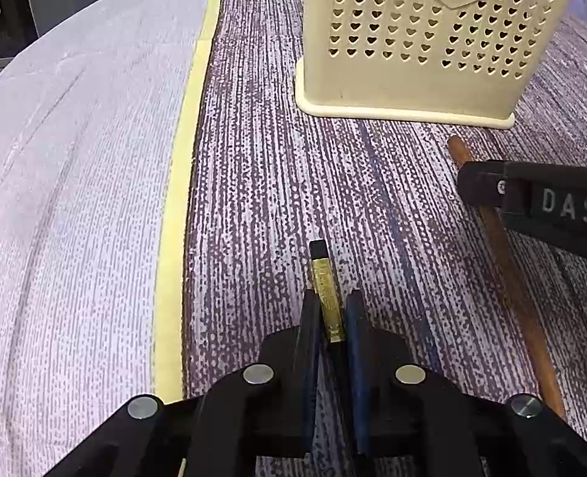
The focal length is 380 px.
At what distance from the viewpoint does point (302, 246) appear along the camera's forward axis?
149 mm

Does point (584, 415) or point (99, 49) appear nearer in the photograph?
point (584, 415)

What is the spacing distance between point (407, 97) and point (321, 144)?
0.180 ft

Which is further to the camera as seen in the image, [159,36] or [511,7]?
[159,36]

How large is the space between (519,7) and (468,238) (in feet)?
0.38

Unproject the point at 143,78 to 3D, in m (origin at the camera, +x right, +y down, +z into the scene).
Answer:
(-0.099, -0.100, 0.213)

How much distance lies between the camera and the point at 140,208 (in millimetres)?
157

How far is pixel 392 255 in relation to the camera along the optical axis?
0.15 m

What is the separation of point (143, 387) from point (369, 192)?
0.398 feet

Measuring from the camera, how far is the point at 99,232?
0.489ft

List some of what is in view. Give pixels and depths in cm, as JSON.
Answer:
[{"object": "purple-and-white speckled cloth", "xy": [268, 189], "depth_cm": 16.3}, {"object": "black-and-gold chopstick", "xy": [324, 280], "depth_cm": 13.5}]

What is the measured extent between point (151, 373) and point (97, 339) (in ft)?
0.09

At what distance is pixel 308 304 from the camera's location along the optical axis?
0.385ft

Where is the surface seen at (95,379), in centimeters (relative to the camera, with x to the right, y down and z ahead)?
(-7.1, 5.1, 11.5)

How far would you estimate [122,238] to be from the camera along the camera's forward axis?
148mm

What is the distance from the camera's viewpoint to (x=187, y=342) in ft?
0.41

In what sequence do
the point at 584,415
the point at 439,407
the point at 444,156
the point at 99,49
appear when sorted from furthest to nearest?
1. the point at 99,49
2. the point at 444,156
3. the point at 584,415
4. the point at 439,407

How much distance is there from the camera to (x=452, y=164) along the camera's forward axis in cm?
17.5
